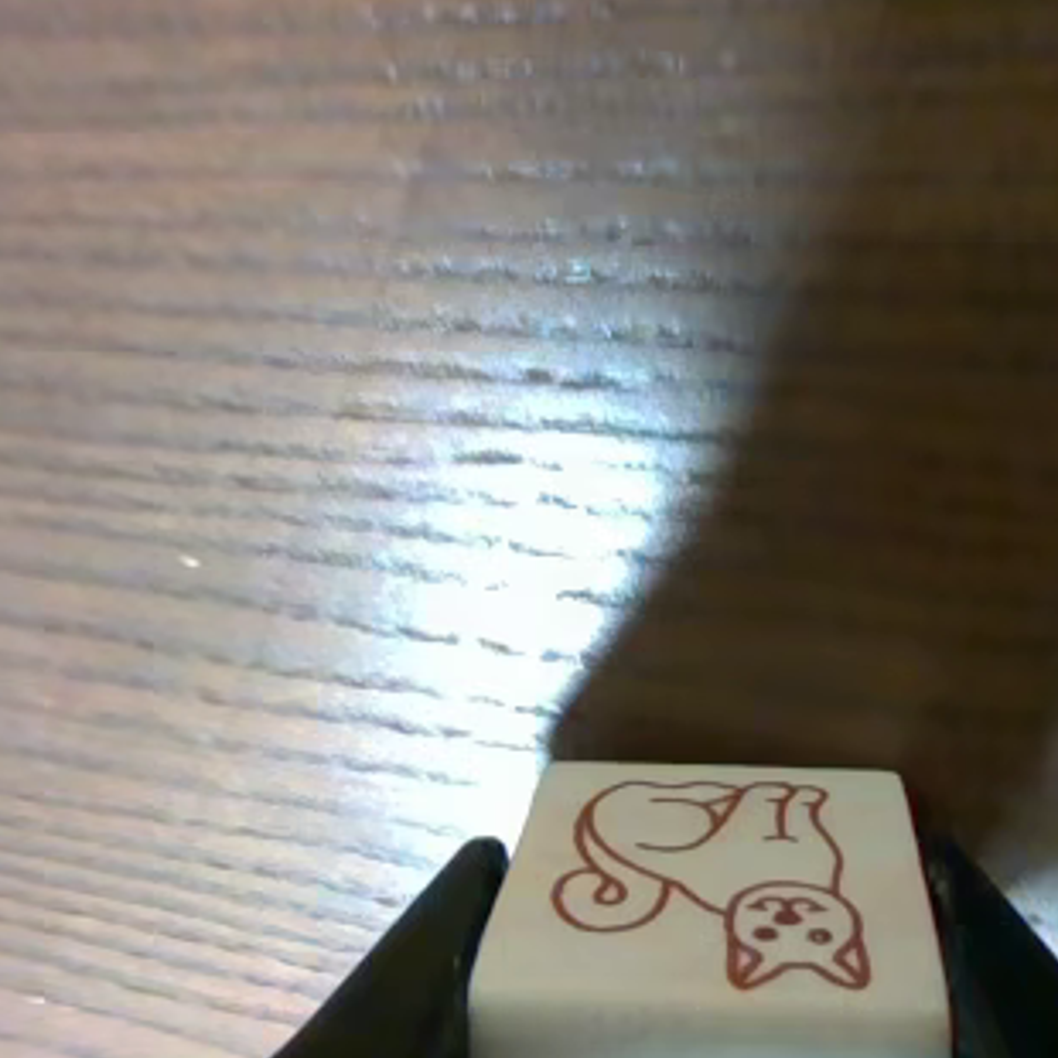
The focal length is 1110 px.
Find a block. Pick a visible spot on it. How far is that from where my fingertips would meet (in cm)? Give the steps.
Where the fingertips would meet: pixel (687, 931), depth ≈ 9.5 cm
Block: pixel (711, 994), depth ≈ 7.0 cm
Forward = object depth − fingertip depth = 7.0 − 9.5 = -2.5 cm
Right of the fingertips ≈ 0.2 cm
Down from the fingertips ≈ -0.5 cm
Straight-line distance = √(forward² + right² + down²) = √((-2.5)² + 0.2² + (-0.5)²) = 2.6 cm
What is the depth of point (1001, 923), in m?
0.08
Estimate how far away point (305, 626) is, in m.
0.10
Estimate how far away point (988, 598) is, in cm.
8.6
